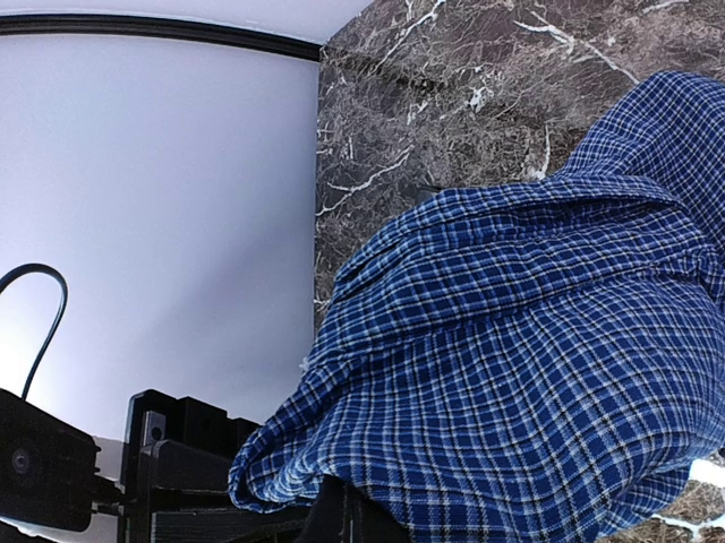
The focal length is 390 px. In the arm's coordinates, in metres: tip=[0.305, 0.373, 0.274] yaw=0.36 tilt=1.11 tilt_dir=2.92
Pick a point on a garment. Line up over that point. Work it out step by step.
Garment: pixel (512, 384)
Going straight down, the gripper lands at: (654, 352)
Error right in the picture: about 0.014 m (measured parallel to the ground, though from here the point appears left of the landing spot)
Error up in the picture: about 0.019 m (measured parallel to the ground, though from here the point appears below the landing spot)
Picture right, in the arm's axes = (cos(yaw), sin(yaw)) = (cos(0.36), sin(0.36)) = (0.936, 0.352)
Picture up, in the arm's axes = (-sin(yaw), cos(yaw)) = (-0.352, 0.936)
Move = error right * picture right + error up * picture up = 0.014 * (0.936, 0.352) + 0.019 * (-0.352, 0.936) = (0.006, 0.023) m
New position = tip + move = (0.305, 0.373) + (0.006, 0.023) = (0.311, 0.396) m
Distance to move = sqrt(0.006^2 + 0.023^2) = 0.024 m
Lined up before moving (within 0.02 m)? 0.024 >= 0.02, so no
